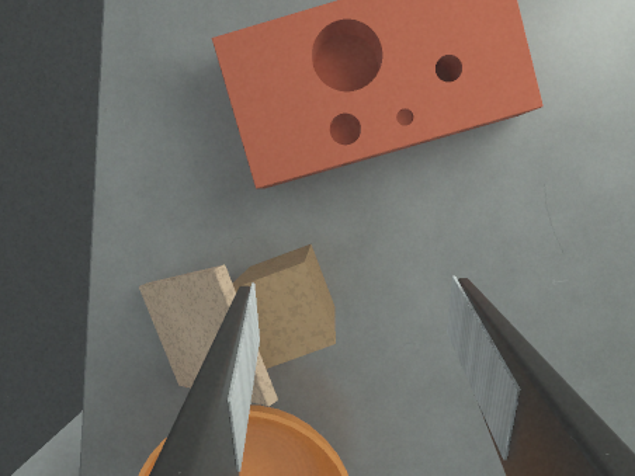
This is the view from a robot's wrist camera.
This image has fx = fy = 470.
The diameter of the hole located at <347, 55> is 4 centimeters.
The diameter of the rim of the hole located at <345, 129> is 2 centimeters.
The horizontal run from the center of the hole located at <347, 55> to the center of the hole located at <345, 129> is 4 centimeters.
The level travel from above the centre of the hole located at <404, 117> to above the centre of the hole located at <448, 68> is 4 centimeters.
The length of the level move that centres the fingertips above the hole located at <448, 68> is 11 centimeters.
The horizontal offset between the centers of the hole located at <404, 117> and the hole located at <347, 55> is 5 centimeters.
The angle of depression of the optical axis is 83°.
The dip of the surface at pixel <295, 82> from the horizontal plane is 0°.
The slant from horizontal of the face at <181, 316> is 48°.
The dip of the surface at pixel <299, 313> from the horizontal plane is 0°.
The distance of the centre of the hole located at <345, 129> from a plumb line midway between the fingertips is 6 centimeters.
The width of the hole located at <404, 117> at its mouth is 1 centimeter.
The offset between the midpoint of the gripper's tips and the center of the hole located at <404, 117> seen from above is 8 centimeters.
